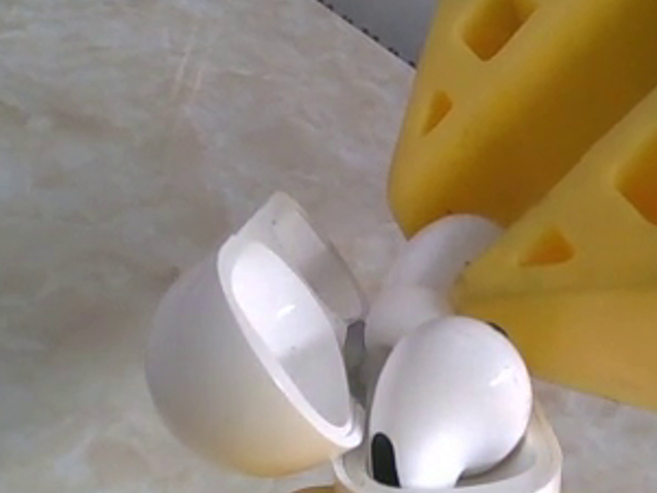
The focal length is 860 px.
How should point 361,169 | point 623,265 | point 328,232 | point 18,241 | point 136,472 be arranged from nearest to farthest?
point 623,265 → point 136,472 → point 18,241 → point 328,232 → point 361,169

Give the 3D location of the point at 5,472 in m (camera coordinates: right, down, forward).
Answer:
(-0.119, 0.084, 0.337)

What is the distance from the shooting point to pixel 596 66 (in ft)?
0.349

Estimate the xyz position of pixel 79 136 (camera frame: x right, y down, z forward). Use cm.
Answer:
(-14.0, -6.3, 51.1)

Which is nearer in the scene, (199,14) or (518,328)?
(518,328)

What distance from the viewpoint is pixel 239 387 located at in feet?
0.233

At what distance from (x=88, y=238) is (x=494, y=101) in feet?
1.220

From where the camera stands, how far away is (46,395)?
14.52 inches

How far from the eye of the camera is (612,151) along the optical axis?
0.086 meters

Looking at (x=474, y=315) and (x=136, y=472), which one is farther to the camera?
(x=136, y=472)

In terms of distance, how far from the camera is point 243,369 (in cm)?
7.0

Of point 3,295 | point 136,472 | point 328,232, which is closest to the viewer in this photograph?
point 136,472

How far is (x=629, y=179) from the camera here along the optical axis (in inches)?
3.36

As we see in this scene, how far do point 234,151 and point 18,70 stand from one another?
0.441ft

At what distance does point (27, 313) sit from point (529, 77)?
1.109 feet

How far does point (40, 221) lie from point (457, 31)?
1.206 ft

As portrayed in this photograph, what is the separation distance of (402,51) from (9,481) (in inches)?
24.33

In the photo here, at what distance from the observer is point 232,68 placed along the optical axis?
63.9cm

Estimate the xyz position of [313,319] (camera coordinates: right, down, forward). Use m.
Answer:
(-0.001, 0.008, 0.090)

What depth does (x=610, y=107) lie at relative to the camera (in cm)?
11.1

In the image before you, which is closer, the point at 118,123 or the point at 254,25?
the point at 118,123

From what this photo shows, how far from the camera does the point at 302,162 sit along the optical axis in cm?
57.6
